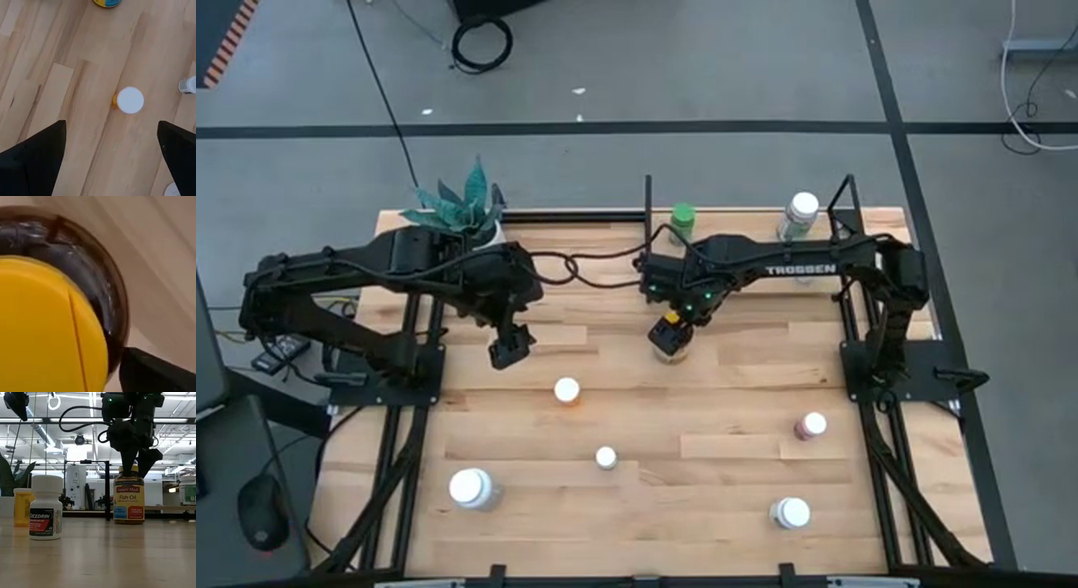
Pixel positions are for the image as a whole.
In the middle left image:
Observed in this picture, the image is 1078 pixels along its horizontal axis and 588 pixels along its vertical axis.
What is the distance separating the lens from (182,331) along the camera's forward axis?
0.23 metres

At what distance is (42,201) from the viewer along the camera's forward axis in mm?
202

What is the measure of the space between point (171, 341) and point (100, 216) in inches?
3.36

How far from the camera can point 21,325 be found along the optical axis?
0.247 ft

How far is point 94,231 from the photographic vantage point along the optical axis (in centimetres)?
21.0

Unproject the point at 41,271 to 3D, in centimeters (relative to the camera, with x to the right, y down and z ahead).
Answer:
(-1.2, -0.5, 7.5)

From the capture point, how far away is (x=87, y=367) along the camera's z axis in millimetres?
80

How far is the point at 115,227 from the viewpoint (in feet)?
0.69

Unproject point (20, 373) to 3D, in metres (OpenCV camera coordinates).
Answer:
(-0.017, 0.018, 0.077)

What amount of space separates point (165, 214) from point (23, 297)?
154 millimetres

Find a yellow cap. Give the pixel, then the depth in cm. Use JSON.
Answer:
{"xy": [9, 352], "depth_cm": 7.6}

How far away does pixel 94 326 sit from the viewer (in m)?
0.08

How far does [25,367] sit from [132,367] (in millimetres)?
37

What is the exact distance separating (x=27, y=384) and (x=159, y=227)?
0.15m

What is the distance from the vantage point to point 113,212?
209 mm
